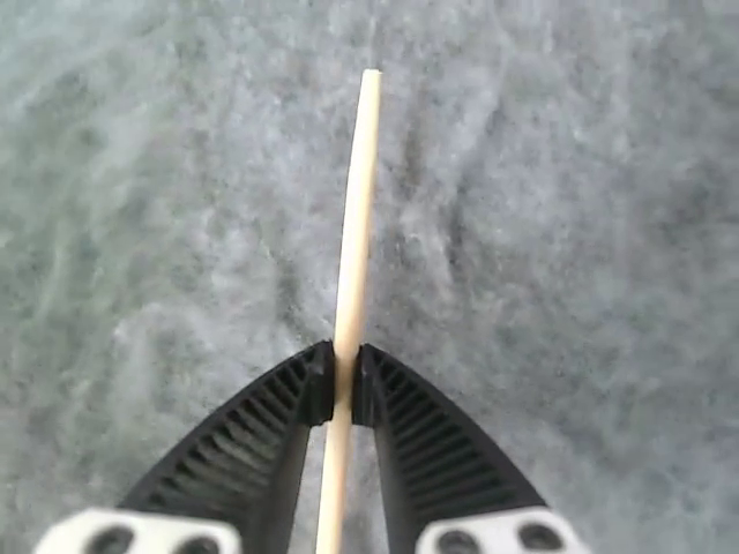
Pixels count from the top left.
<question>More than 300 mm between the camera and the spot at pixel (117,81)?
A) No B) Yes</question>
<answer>A)</answer>
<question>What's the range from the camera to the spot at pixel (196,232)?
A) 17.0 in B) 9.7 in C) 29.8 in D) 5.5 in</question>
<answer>D)</answer>
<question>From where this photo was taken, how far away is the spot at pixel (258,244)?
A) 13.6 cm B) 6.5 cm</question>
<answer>A)</answer>
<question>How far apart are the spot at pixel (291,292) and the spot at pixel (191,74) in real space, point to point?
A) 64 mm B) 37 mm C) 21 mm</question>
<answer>A)</answer>
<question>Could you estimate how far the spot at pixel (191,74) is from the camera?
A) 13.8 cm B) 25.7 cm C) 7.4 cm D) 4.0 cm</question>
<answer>A)</answer>
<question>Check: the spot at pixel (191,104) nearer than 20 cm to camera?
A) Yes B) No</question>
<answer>A)</answer>
